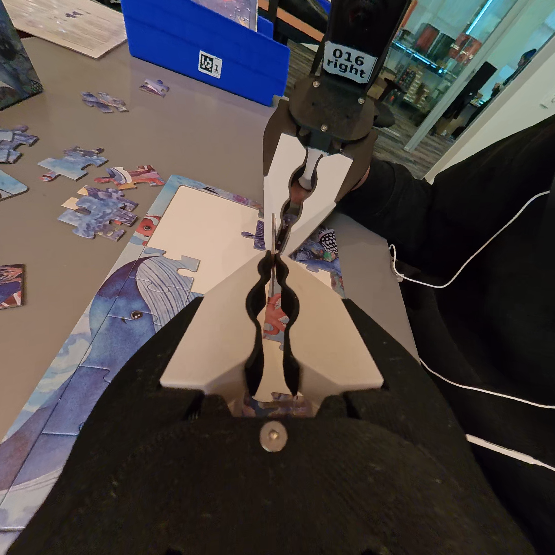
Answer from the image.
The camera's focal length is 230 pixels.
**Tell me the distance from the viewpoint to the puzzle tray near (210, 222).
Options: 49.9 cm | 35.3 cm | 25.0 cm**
25.0 cm

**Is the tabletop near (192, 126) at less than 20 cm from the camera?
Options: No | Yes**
No

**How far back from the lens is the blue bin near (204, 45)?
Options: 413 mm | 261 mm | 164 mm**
413 mm

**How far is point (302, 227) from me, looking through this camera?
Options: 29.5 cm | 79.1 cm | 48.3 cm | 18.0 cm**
18.0 cm

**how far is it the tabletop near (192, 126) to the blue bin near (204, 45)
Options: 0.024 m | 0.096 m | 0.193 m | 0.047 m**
0.193 m

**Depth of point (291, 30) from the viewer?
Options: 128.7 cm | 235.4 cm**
128.7 cm

